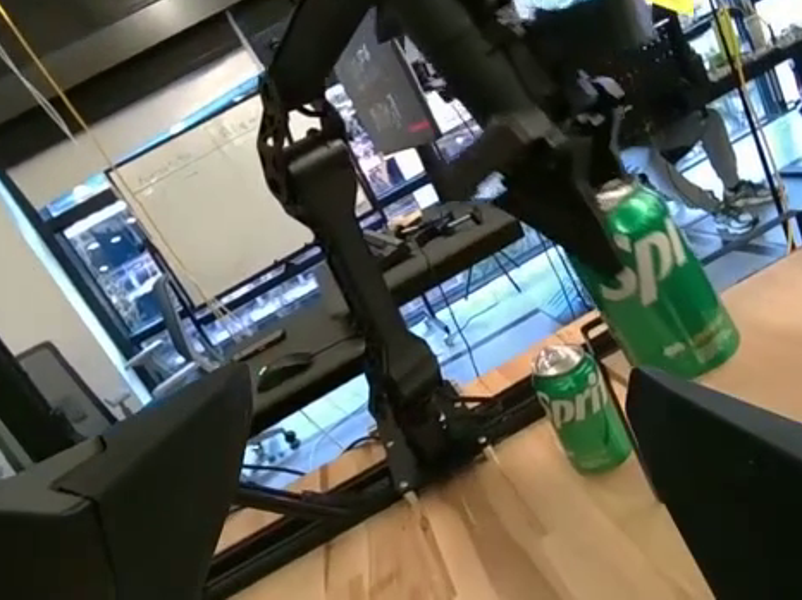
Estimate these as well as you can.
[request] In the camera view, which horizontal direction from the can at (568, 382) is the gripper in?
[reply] Left
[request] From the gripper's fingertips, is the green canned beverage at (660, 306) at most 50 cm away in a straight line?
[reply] Yes
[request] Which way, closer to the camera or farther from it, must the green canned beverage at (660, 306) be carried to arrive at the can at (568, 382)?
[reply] Farther
